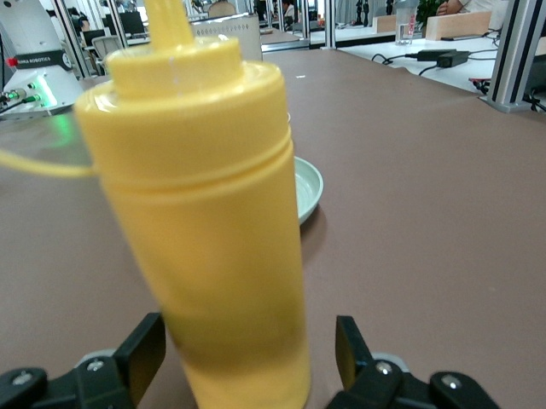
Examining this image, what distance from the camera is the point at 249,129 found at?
0.08m

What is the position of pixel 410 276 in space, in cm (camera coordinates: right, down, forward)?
(10.1, 5.3, 24.5)

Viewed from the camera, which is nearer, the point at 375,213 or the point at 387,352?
the point at 387,352

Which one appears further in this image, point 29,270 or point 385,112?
point 385,112

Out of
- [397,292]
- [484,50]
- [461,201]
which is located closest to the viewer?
[397,292]

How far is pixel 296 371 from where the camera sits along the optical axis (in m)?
0.15

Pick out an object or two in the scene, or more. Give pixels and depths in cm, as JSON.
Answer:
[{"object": "bottle", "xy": [205, 214], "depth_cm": 9.0}]

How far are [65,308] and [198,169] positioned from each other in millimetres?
238

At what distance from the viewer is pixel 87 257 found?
30.7 cm

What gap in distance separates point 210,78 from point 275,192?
3.6 cm

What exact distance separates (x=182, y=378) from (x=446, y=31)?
1.76 metres

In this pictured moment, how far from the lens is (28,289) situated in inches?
10.87

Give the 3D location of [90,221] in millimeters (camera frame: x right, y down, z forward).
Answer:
(-205, 17, 366)

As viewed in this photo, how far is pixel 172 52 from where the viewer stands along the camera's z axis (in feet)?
0.27

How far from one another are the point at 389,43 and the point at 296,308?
1655 millimetres

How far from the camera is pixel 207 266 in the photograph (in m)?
0.10

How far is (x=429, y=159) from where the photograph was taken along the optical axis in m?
0.41

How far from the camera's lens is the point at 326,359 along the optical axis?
0.639 ft
